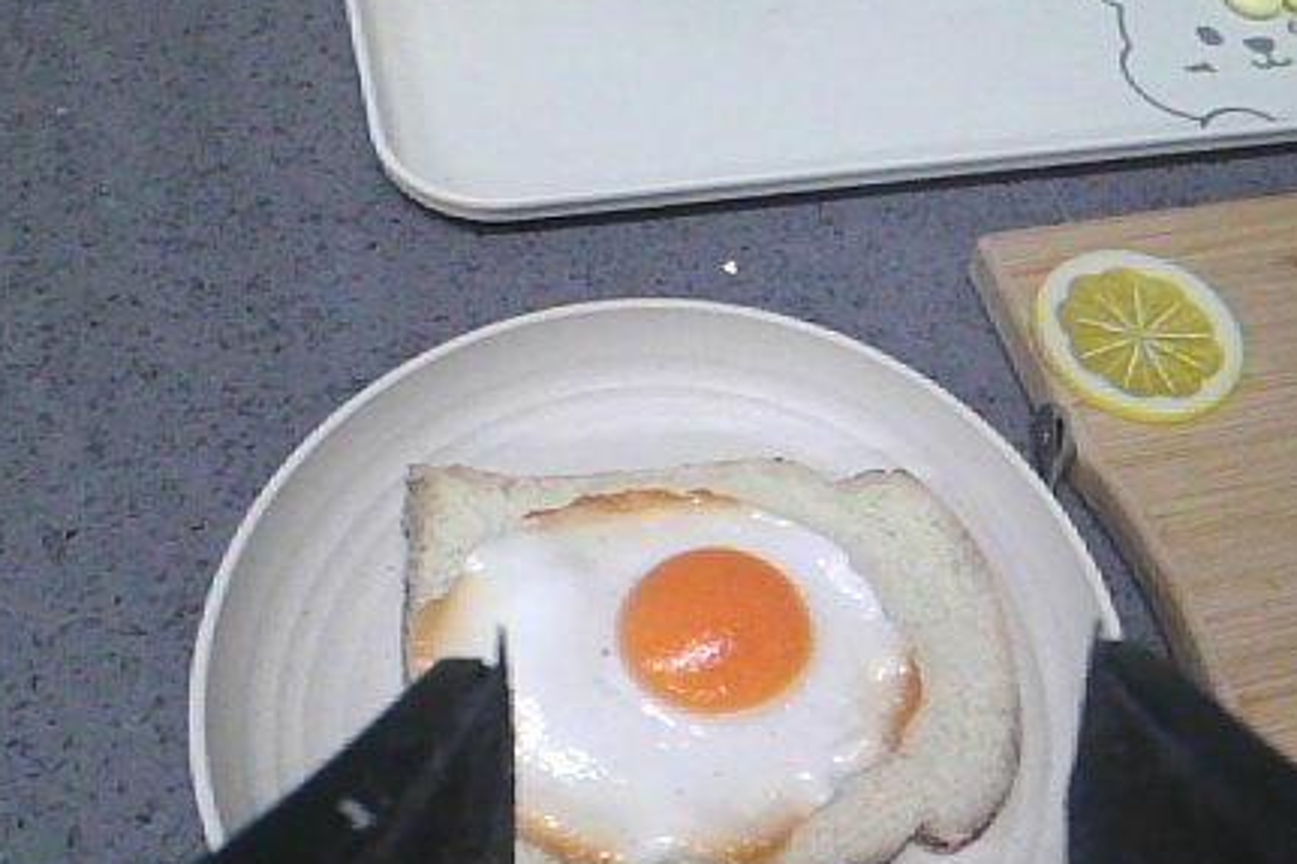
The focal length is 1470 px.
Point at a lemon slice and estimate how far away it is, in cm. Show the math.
Position in the image: (1136, 332)
Opposite edges: (1035, 301), (1237, 368)
Apparent span = √((1237 - 1035)² + (368 - 301)²) = 213 px
Real span ≈ 5.7 cm
Depth = focal length · real span / apparent span = 1470 · 5.7 / 213 = 39.3 cm
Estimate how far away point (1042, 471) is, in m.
0.38
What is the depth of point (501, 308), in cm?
40.0
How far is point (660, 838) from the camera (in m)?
0.29
